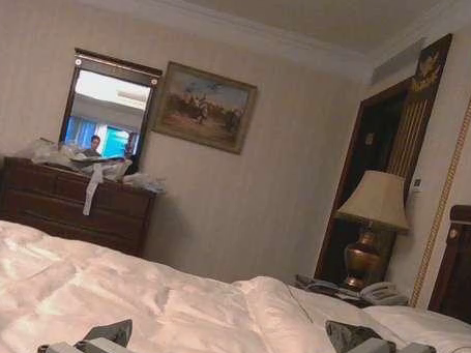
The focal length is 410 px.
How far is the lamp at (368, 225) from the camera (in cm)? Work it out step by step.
True size ≈ 58.2 cm
Opposite edges: (345, 258), (403, 178)
Apparent size = √((403 - 345)² + (258 - 178)²) = 99 px
Depth = focal length × true size / apparent size = 410 × 58.2 / 99 = 241.0 cm
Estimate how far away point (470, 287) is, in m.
1.80
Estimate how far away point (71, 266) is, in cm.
131.3
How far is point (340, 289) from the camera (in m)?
2.35
